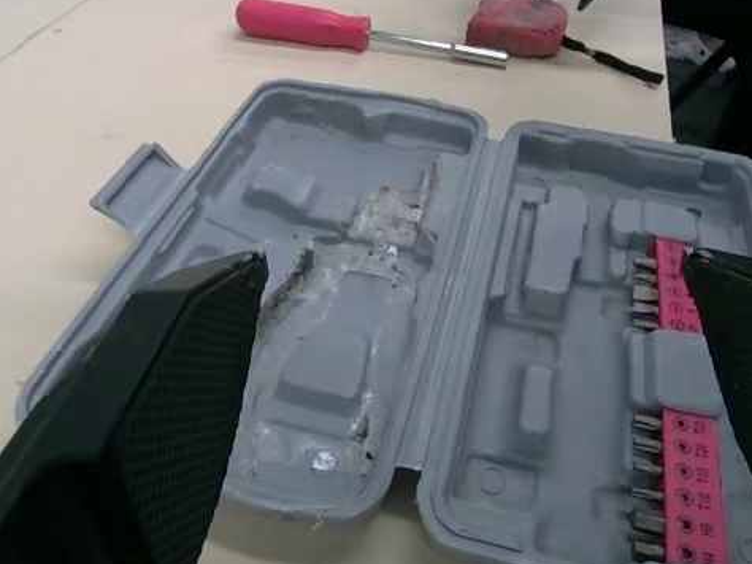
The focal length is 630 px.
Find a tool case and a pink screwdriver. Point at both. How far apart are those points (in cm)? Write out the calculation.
Tool case: pixel (449, 336), depth ≈ 21.7 cm
Pink screwdriver: pixel (273, 19), depth ≈ 38.9 cm
Gap in the image plane ≈ 19.5 cm
Depth gap = 38.9 - 21.7 = 17.2 cm
Straight-line distance = √(gap in the image plane² + depth gap²) = √(19.5² + 17.2²) = 26.0 cm
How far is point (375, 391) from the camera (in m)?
0.21
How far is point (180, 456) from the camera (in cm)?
6.9
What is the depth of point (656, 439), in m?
0.20
